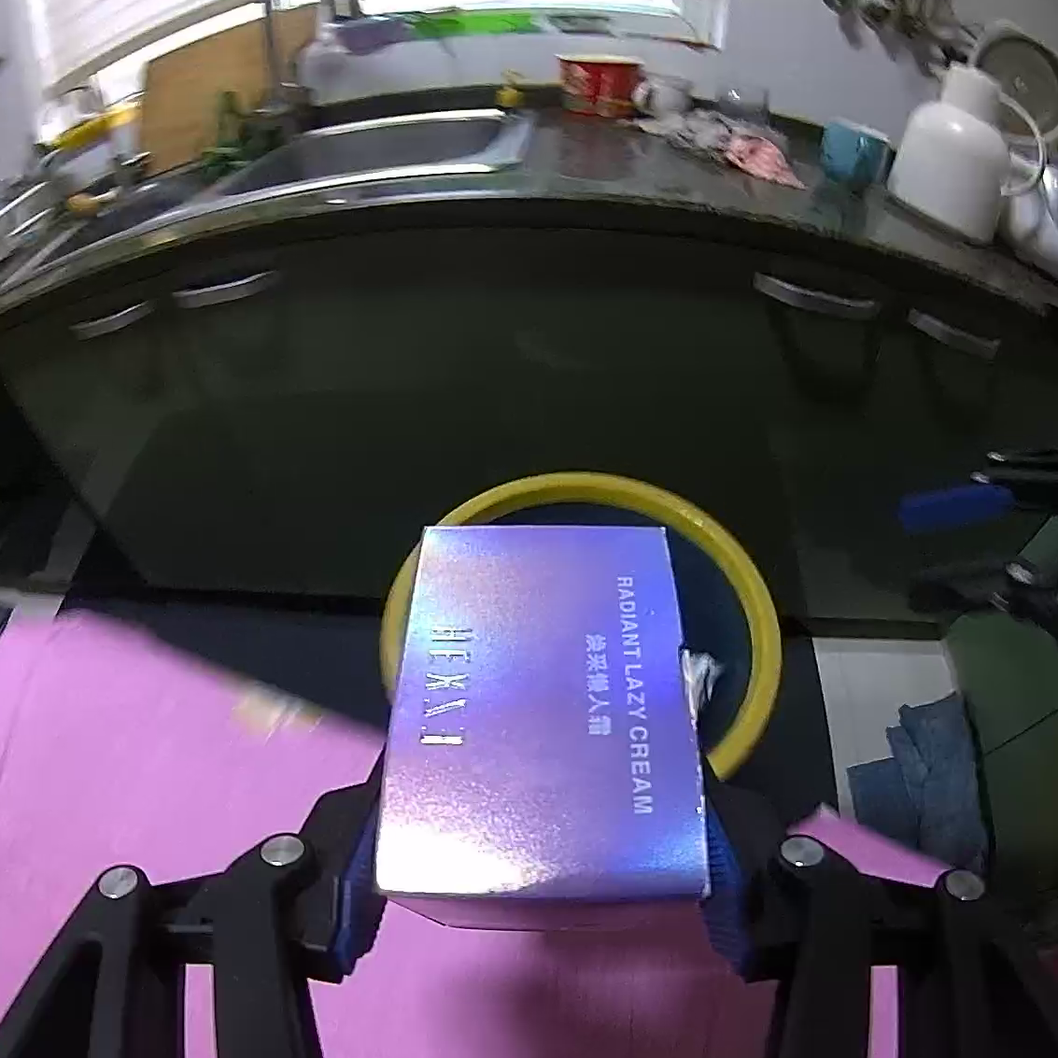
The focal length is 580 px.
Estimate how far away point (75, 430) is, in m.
0.653
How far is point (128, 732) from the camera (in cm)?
23.0
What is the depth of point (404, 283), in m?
0.503
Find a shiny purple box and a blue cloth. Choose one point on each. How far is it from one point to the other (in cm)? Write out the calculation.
Shiny purple box: at (543, 756), depth ~ 8.9 cm
Blue cloth: at (921, 798), depth ~ 87.4 cm
Gap across the image ~ 80.8 cm
Depth gap = 87.4 - 8.9 = 78.5 cm
Distance = sqrt(gap across the image**2 + depth gap**2) = sqrt(80.8**2 + 78.5**2) = 112.7 cm
